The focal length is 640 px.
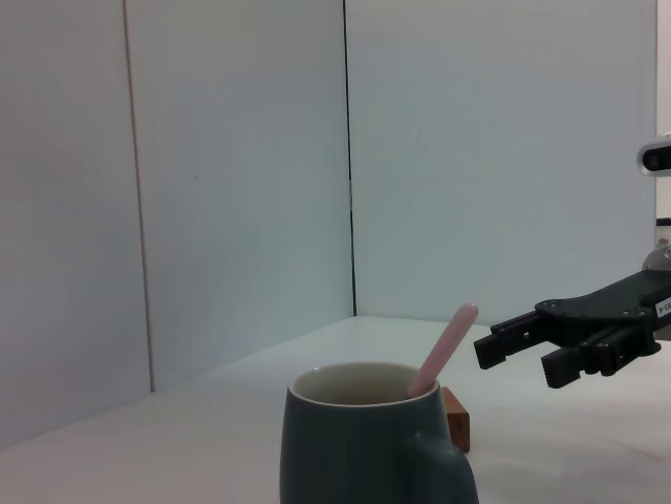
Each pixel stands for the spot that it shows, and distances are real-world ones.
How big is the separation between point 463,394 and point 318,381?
0.963 feet

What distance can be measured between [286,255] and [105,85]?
0.344 meters

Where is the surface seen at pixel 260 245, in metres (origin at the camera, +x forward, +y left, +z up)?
(0.815, 0.087, 0.012)

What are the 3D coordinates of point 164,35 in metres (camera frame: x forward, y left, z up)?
(0.666, 0.170, 0.227)

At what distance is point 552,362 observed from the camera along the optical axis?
1.221 feet

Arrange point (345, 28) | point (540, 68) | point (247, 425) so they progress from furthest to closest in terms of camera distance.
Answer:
point (345, 28)
point (540, 68)
point (247, 425)

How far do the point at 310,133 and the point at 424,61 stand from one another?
0.644ft

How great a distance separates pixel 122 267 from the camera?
24.64 inches

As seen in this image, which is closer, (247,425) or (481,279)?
(247,425)

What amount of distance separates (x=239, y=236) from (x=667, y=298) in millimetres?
501

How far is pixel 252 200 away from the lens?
2.613ft

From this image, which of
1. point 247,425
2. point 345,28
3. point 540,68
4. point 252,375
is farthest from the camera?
point 345,28

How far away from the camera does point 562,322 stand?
0.413 meters

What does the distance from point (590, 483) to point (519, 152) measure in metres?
0.539

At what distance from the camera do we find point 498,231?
0.903 meters

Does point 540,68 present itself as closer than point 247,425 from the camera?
No

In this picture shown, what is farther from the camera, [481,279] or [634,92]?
[481,279]

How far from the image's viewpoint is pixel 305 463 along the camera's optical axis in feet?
1.036

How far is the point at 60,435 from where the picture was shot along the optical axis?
564 millimetres

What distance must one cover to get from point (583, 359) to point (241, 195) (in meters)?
0.497

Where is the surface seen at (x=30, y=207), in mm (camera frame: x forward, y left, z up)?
(545, 251, 40)

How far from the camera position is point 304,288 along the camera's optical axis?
0.909 metres

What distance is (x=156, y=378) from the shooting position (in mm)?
673
